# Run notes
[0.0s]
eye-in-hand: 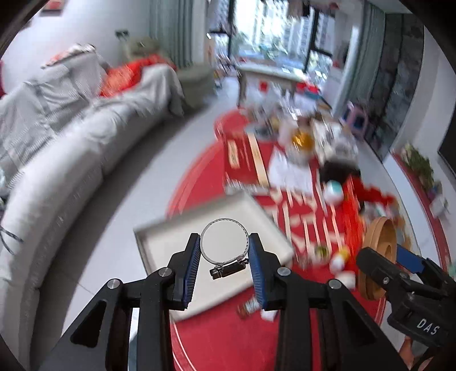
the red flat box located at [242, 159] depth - 20.7 inches.
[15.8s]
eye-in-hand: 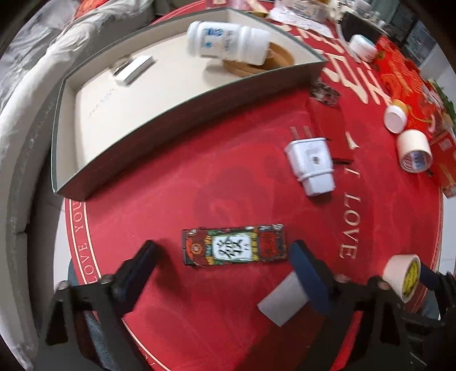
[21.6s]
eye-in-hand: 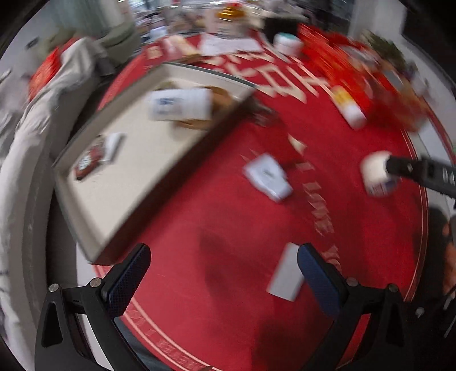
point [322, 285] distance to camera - 2.8 inches.
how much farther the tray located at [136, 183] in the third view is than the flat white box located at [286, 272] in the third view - 2.0 inches.
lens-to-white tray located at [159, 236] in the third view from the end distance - 14.2 inches.
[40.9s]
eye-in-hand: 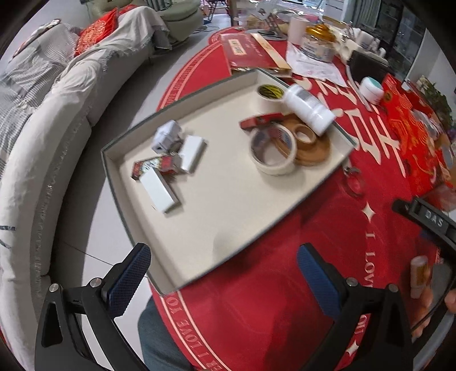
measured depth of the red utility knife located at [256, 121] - 6.3 inches.
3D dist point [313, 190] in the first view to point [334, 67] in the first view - 143.5 inches.
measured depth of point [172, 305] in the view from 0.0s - 2.5 inches.
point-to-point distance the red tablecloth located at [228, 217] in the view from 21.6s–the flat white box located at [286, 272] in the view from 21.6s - 3.0 inches.
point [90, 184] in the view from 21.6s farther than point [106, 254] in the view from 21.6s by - 2.2 inches.
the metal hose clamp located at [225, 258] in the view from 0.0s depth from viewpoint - 4.4 inches.
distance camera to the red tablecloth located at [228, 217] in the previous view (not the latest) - 6.7 inches.
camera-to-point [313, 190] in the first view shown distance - 19.3 inches.
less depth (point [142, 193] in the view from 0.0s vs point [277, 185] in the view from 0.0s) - Point [277, 185] in the view from 0.0s.
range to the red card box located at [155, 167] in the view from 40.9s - 7.6 inches.
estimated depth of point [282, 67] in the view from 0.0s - 117.1 inches.
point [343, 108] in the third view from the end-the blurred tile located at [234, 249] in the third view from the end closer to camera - The blurred tile located at [234, 249] in the third view from the end.
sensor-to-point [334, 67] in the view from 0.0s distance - 89.3 inches.
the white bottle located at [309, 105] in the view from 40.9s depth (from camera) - 6.9 inches.
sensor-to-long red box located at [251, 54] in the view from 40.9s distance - 11.2 inches.
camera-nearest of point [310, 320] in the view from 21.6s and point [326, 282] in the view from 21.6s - Point [326, 282] in the view from 21.6s.
